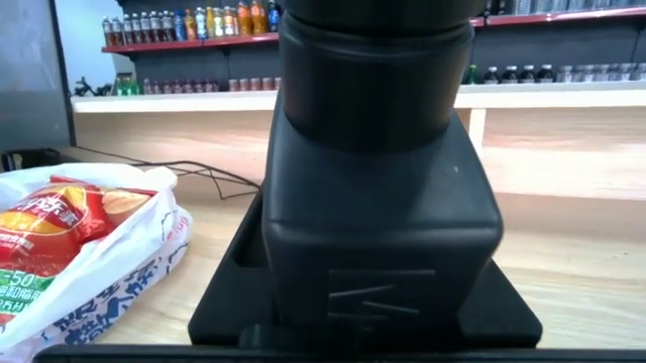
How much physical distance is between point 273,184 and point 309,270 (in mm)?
16

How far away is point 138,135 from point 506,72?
1.54m

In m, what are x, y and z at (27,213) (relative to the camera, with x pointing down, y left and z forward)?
(0.033, 0.292, 0.325)

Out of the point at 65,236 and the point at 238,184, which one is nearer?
the point at 65,236

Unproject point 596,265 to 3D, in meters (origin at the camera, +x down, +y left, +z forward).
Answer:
(0.095, -0.304, 0.364)

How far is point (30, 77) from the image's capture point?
1.910 feet

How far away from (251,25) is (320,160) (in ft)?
6.31

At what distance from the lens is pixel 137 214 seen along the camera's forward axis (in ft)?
1.11

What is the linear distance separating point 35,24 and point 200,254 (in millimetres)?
506

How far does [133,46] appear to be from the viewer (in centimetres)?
171.7

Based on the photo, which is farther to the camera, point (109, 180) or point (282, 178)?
point (109, 180)

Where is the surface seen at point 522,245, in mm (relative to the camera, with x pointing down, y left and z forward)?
(81, -248, 406)

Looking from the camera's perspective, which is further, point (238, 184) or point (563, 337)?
point (238, 184)

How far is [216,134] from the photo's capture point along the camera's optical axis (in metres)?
0.65

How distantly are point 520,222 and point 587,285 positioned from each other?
128 mm

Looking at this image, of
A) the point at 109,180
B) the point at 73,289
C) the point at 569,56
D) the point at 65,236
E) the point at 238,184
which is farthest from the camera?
the point at 569,56

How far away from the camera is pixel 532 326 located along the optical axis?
0.218 feet

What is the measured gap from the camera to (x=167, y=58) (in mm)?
1867

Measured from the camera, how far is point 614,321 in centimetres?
29.3

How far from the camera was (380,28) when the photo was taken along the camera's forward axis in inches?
1.89

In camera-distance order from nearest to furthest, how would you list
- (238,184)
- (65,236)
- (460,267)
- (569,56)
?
1. (460,267)
2. (65,236)
3. (238,184)
4. (569,56)

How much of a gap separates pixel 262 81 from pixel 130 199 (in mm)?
1499

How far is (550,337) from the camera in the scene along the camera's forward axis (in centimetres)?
28.2
